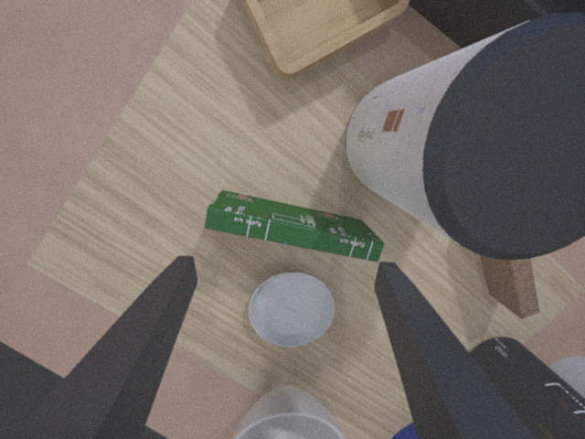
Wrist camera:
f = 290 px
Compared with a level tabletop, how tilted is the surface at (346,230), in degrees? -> 90°.
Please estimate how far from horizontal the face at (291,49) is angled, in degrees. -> 0°.
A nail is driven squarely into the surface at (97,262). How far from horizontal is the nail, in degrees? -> 90°.
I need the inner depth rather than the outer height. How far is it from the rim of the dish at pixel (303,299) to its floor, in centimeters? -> 0.8 centimeters.
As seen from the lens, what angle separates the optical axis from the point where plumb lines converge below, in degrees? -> 18°.
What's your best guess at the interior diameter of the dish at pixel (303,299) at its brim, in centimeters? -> 6.1 centimeters.
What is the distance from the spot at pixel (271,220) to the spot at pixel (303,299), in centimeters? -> 9.0 centimeters.
